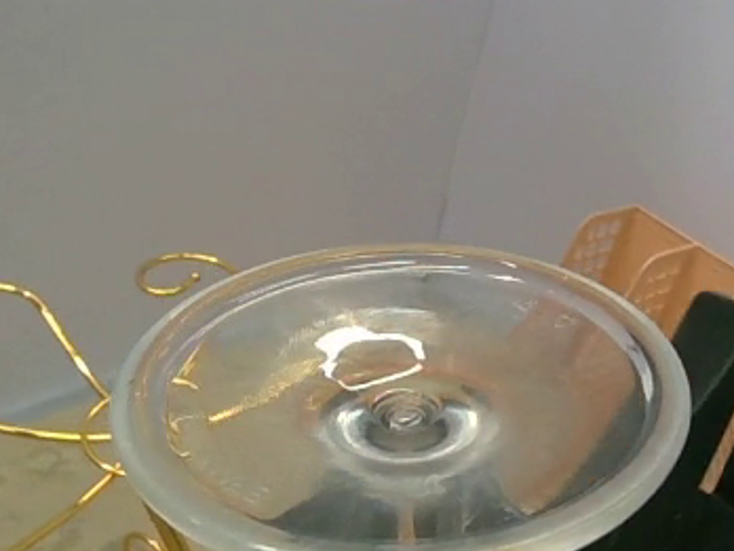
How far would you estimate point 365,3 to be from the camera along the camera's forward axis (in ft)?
2.844

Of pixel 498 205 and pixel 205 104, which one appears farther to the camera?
pixel 498 205

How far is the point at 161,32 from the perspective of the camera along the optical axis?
74.1 cm

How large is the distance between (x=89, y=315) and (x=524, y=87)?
54.8 centimetres

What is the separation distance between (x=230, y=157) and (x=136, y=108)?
0.119 m

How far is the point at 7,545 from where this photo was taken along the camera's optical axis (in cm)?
69.0

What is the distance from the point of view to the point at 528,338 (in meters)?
0.118

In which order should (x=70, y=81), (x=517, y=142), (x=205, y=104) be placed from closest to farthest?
(x=70, y=81), (x=205, y=104), (x=517, y=142)

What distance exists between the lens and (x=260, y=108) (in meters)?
0.849

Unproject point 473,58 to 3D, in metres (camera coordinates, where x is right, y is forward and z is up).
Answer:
(0.132, 1.012, 0.266)

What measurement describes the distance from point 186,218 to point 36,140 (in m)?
0.174

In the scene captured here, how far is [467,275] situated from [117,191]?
2.338 feet

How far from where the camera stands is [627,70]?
2.845ft

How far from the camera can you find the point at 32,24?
67.1cm

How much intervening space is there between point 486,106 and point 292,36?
30.1 centimetres

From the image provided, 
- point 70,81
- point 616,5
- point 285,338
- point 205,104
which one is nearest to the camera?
point 285,338

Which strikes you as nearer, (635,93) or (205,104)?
(205,104)

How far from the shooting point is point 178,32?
29.57 inches

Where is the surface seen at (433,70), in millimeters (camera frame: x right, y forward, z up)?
(81, 981, 241)

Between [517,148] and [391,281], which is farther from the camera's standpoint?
[517,148]

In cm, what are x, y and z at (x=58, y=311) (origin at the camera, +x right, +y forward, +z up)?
(-29.1, 81.6, -3.5)

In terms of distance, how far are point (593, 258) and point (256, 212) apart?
1.197 feet

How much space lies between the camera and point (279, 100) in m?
0.859
